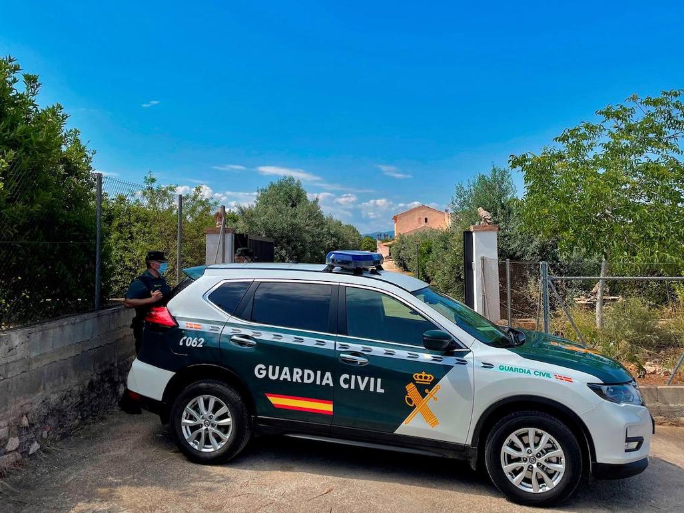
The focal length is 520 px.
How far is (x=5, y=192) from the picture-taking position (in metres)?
4.75

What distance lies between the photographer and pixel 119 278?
8.16m

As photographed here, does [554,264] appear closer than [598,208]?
No

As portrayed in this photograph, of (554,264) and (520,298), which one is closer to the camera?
(520,298)

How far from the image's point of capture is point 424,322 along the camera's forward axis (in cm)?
432

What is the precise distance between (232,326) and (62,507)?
1.81 m

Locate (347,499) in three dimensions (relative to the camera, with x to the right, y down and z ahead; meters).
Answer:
(0.04, 1.89, 4.01)

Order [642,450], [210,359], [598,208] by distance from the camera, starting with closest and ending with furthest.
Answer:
[642,450] → [210,359] → [598,208]

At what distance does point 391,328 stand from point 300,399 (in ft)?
3.26

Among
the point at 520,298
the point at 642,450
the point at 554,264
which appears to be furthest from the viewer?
the point at 554,264

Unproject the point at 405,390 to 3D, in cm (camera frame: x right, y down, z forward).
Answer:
(52, 108, 414)

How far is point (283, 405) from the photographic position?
447 centimetres

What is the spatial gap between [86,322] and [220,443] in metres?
2.21

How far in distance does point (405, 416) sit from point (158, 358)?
233 centimetres

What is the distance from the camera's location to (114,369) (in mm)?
6244

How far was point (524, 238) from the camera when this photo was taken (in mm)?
14669

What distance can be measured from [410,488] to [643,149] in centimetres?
711

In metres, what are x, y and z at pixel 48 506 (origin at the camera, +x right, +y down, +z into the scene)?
(-2.17, 1.86, 3.95)

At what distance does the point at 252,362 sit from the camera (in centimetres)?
454

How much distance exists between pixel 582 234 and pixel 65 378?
763cm

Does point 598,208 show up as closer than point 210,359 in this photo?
No

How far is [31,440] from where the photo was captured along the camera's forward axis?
477 cm

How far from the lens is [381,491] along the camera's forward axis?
4145 millimetres
